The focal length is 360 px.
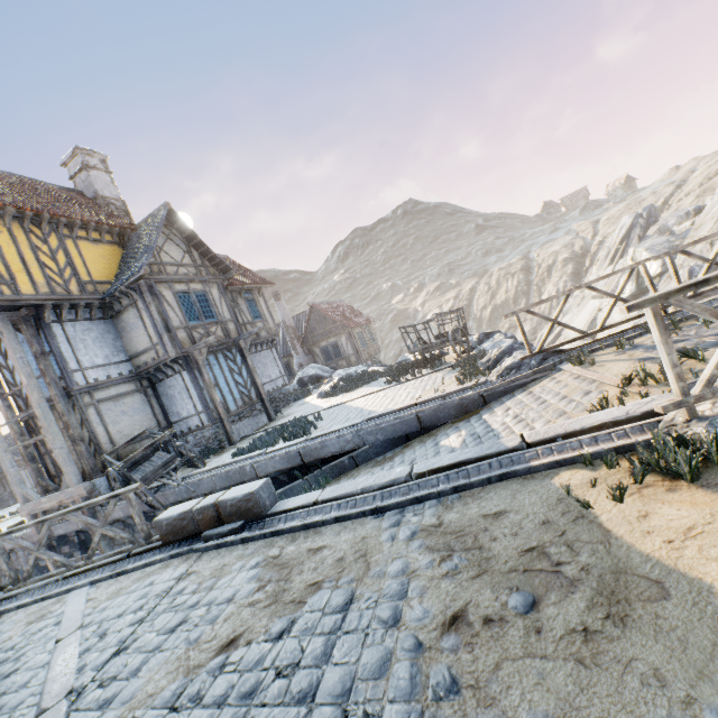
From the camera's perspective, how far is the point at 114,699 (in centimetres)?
300

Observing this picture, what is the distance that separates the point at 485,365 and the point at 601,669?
26.5 feet

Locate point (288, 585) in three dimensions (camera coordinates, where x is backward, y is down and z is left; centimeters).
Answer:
(-360, 227, 70)

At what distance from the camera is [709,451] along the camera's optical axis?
2.88 meters

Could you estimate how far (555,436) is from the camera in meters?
4.09

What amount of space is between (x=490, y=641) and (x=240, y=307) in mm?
18871

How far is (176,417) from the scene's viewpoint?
580 inches

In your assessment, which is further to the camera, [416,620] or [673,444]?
[673,444]

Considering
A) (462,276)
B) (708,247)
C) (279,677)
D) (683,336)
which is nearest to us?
(279,677)

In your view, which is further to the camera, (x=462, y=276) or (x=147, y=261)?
(x=462, y=276)

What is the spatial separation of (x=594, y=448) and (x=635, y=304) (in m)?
1.46

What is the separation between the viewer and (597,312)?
3312 centimetres

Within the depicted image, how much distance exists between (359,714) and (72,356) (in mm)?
14320

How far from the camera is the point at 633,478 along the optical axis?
3.03 meters

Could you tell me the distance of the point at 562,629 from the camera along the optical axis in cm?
210

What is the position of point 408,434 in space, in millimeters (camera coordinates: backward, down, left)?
(-8047, 1697, -1119)

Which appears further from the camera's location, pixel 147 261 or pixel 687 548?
pixel 147 261

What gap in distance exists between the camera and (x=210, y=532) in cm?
544

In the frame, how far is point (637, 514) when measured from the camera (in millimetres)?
2717

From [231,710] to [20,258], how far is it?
47.1 feet

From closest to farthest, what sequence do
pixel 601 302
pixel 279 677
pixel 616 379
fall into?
pixel 279 677 < pixel 616 379 < pixel 601 302

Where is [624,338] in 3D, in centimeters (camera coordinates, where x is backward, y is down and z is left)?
(-667, -39, -493)

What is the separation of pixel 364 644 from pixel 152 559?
4.46 meters
